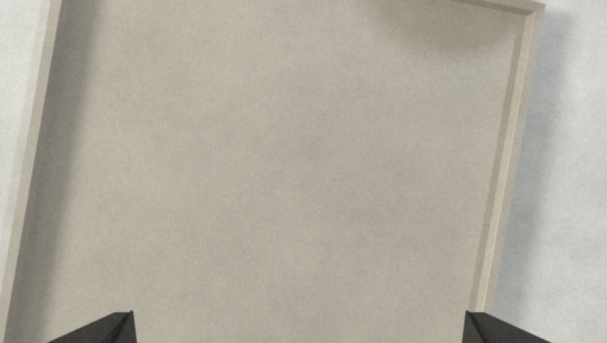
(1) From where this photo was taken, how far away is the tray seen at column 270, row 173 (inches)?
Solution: 9.8 inches
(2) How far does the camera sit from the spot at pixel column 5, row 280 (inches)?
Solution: 9.0 inches
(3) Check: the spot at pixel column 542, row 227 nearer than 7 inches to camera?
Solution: No
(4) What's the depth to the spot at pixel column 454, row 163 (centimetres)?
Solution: 25.8 centimetres
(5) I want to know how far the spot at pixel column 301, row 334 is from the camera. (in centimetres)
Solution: 25.1 centimetres
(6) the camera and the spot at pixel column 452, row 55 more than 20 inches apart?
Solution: No
